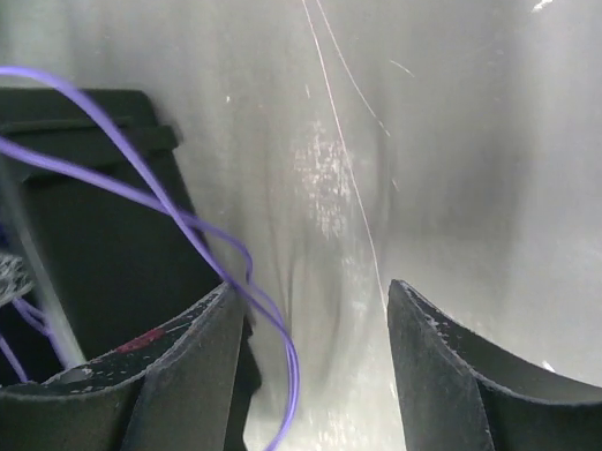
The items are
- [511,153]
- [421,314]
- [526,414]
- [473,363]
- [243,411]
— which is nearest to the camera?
[526,414]

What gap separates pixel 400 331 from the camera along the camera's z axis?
12.4 centimetres

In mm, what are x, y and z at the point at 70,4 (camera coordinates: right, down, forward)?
(-109, -105, 219)

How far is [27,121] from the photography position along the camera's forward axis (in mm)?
148

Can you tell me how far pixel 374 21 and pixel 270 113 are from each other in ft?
0.172

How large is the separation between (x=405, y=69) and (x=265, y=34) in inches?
2.24

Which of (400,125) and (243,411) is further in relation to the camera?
(243,411)

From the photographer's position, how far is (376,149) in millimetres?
161

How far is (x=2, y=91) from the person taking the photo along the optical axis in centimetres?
14.7

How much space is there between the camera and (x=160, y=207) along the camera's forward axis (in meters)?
0.187

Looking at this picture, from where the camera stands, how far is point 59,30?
0.227 m

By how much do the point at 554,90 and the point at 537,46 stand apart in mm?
14

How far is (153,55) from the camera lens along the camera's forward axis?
0.661 ft

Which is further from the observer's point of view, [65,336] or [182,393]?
[65,336]

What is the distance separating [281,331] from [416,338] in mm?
109

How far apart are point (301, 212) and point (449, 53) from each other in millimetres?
80

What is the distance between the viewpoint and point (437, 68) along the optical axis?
145 millimetres

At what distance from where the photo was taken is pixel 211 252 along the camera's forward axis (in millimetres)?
211

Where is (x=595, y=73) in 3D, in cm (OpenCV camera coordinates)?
(8.4, -4.4, 12.4)

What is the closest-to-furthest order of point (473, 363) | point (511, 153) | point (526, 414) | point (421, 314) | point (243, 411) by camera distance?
point (526, 414)
point (473, 363)
point (421, 314)
point (511, 153)
point (243, 411)

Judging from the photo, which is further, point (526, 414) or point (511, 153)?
point (511, 153)

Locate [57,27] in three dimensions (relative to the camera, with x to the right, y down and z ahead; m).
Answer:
(-0.120, -0.097, 0.227)

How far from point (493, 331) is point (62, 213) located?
152mm
